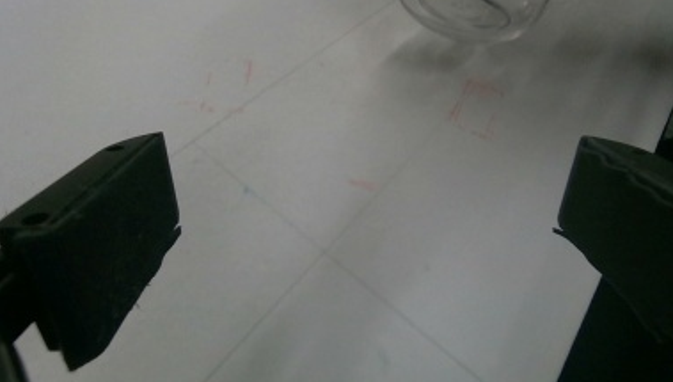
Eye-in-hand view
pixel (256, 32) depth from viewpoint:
25 centimetres
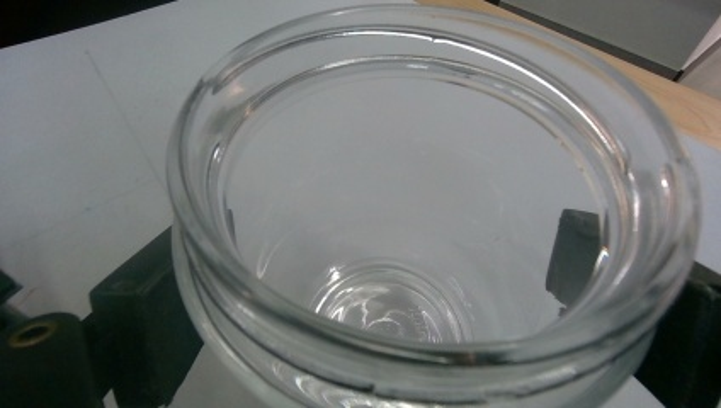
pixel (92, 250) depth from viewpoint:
20 centimetres
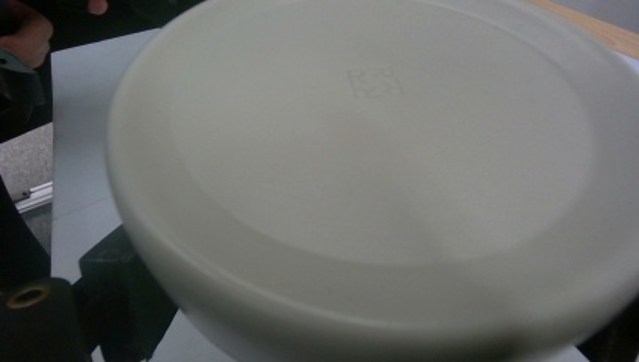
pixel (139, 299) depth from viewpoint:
7 centimetres
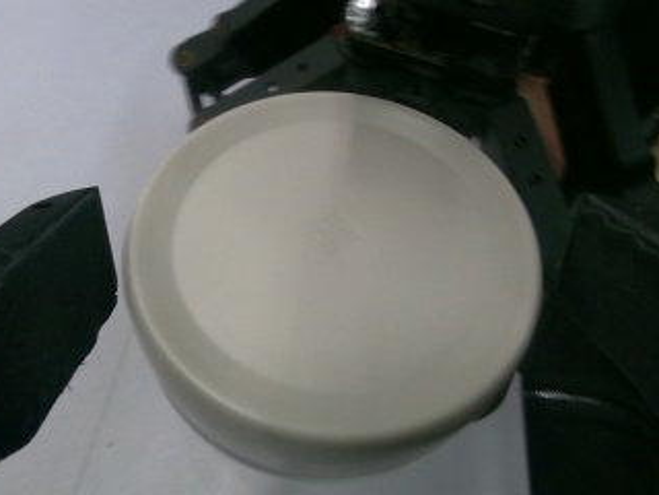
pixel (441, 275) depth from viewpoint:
9 centimetres
